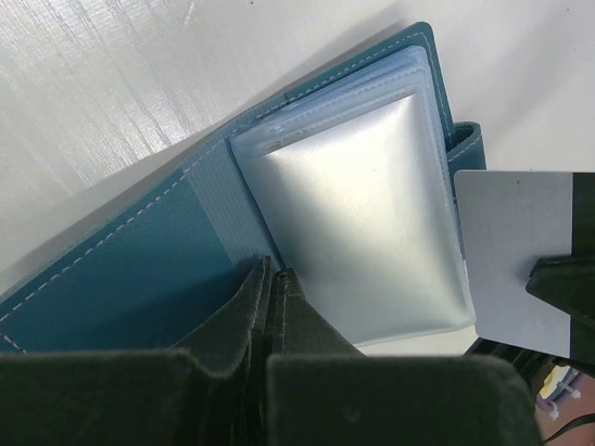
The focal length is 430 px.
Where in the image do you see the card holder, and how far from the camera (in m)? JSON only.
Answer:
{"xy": [111, 274], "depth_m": 0.116}

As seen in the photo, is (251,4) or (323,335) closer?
(323,335)

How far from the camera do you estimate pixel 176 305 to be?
0.132m

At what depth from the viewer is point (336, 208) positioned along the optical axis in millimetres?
137

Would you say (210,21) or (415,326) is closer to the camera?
(210,21)

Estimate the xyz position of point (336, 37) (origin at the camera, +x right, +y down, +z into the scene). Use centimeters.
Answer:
(1.3, -6.3, 14.3)

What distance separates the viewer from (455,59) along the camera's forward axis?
7.12 inches

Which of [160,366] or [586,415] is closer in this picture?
[160,366]

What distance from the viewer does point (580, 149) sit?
0.911 feet

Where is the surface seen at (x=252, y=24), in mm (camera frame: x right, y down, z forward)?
(-13, -58, 125)

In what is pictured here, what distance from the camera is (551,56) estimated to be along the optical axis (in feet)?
0.737

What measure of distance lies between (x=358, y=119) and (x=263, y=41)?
1.47 inches

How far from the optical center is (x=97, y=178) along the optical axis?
11.2 centimetres

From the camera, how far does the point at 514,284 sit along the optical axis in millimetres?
159

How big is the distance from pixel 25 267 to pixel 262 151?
7.1cm

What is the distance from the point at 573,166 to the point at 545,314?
169 millimetres

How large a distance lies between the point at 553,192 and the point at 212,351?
0.116 metres

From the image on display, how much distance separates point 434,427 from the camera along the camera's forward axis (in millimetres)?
30
